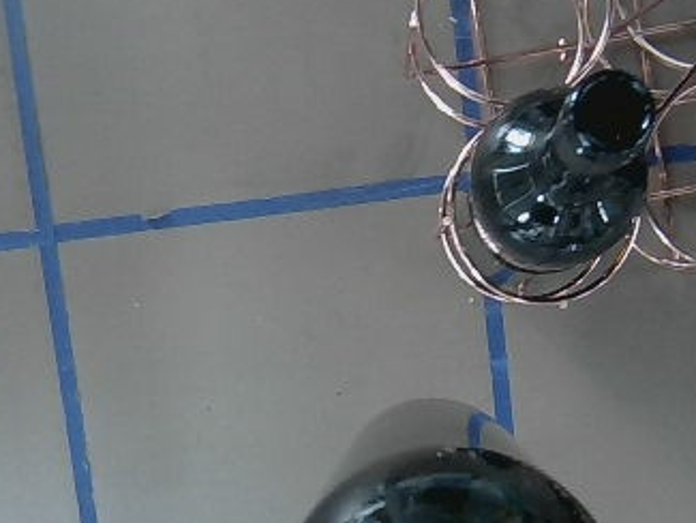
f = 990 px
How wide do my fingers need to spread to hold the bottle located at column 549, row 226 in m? 0.07 m
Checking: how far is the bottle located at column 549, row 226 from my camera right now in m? 0.38 m
